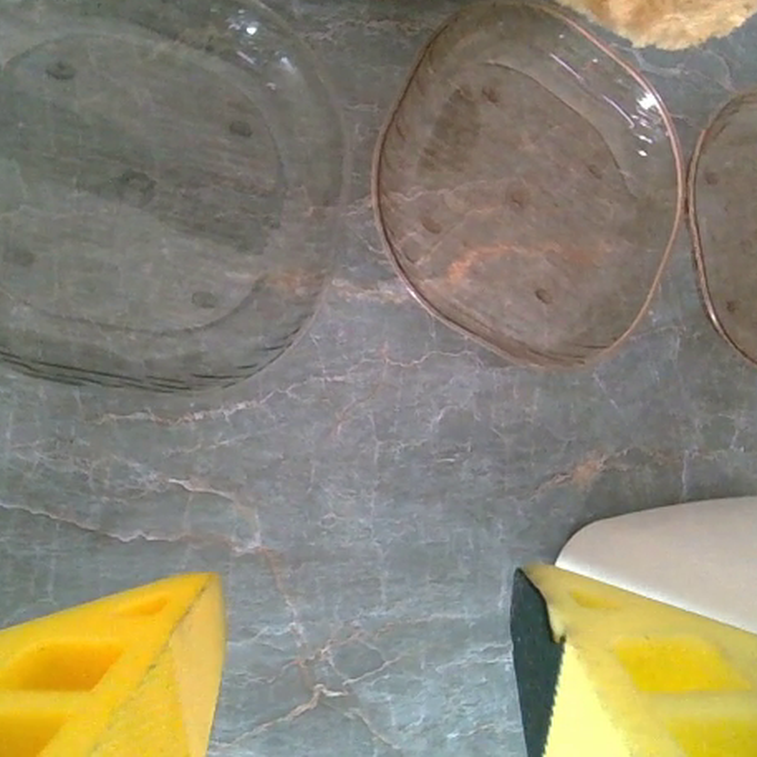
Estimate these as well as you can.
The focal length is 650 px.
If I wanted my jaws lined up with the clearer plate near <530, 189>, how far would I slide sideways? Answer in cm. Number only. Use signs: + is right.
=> 7.1
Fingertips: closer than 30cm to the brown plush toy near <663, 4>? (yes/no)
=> Yes
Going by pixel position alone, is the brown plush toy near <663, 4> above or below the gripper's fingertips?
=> Above
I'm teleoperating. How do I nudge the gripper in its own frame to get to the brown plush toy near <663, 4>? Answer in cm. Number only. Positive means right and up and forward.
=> [8.7, 8.4, 15.2]
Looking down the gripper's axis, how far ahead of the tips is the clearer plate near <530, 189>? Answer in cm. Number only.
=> 22.6
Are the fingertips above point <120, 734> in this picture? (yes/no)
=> Yes
